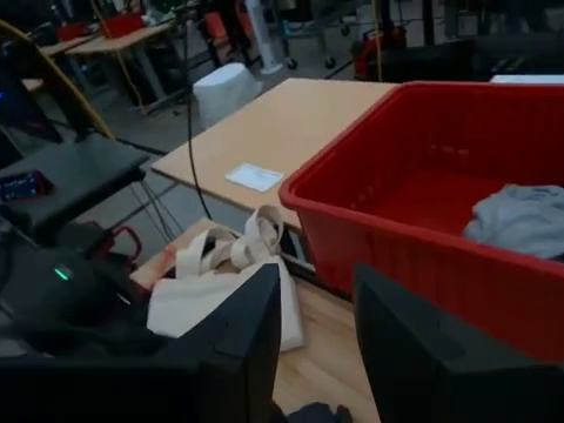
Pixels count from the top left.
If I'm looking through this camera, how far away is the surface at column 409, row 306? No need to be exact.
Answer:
Seen from the camera, the surface at column 409, row 306 lies at a depth of 3 inches.
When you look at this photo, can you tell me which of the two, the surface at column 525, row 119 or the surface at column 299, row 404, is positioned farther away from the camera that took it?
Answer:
Out of the surface at column 525, row 119 and the surface at column 299, row 404, the one further from the camera is the surface at column 525, row 119.
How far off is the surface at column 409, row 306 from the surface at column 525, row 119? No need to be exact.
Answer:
The distance of the surface at column 525, row 119 from the surface at column 409, row 306 is about 30 inches.
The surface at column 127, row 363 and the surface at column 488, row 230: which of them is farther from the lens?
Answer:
In terms of distance to the camera, between the surface at column 127, row 363 and the surface at column 488, row 230 the larger belongs to the surface at column 488, row 230.
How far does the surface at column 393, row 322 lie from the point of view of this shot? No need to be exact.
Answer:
From the viewpoint of this photo, the surface at column 393, row 322 is 3 inches away.
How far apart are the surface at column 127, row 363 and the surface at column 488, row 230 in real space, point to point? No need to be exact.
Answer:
The surface at column 127, row 363 and the surface at column 488, row 230 sit about 24 inches from each other.
